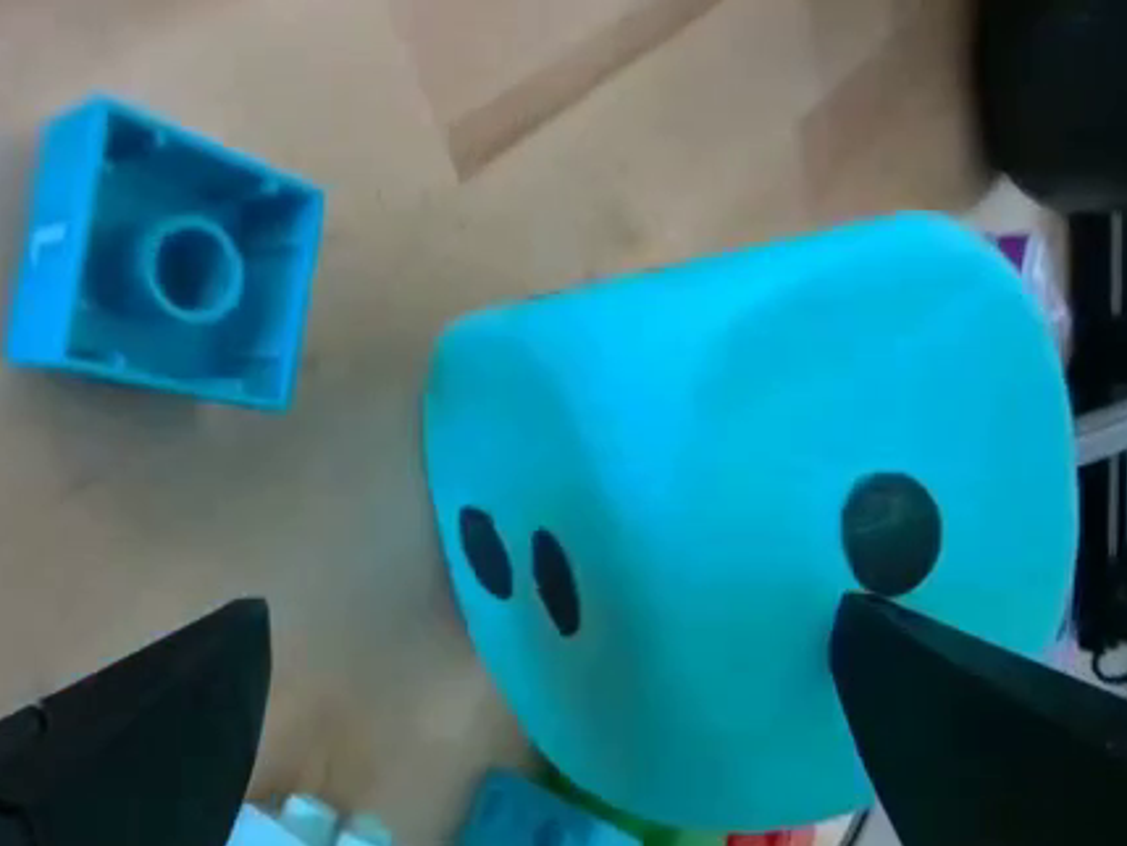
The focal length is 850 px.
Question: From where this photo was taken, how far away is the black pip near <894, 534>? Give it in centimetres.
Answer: 11.4 centimetres

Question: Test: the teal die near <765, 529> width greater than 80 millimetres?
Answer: yes

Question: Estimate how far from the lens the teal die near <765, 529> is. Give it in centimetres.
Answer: 10.7 centimetres

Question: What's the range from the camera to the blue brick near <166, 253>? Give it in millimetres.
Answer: 108 millimetres

